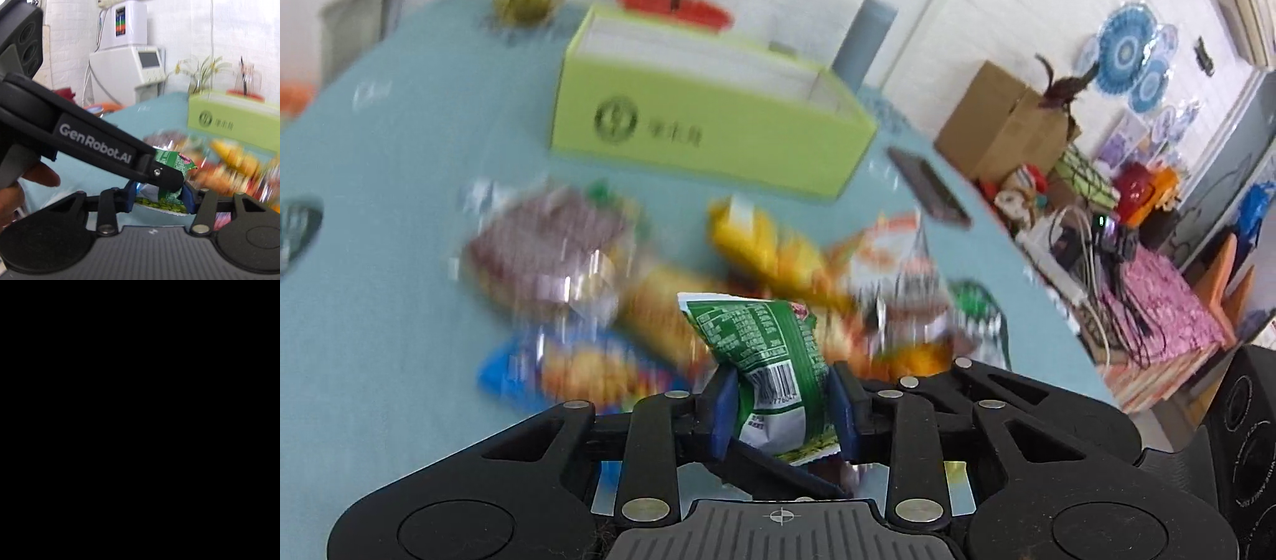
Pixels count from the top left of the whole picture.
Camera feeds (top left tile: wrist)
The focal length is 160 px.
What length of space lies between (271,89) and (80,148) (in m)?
0.844

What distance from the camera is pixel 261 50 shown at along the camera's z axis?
1.649ft

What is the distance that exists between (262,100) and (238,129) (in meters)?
0.407

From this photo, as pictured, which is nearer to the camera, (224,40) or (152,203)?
(152,203)

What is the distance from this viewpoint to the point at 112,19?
0.741 metres

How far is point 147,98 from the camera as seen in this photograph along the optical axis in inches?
36.56

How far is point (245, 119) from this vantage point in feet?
1.005

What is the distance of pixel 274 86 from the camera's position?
1.739 ft

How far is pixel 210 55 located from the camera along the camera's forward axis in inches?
27.42

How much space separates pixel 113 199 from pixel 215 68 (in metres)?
0.743

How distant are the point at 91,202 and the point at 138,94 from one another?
0.823 metres

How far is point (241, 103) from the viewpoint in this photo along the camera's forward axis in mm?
426

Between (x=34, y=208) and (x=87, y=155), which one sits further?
(x=34, y=208)

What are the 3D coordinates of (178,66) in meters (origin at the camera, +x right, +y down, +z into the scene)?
(0.188, -0.373, 0.734)

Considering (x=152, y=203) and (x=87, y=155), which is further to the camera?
(x=152, y=203)

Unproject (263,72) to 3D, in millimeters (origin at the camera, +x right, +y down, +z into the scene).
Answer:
(577, -330, 544)

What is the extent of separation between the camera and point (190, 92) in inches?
28.19
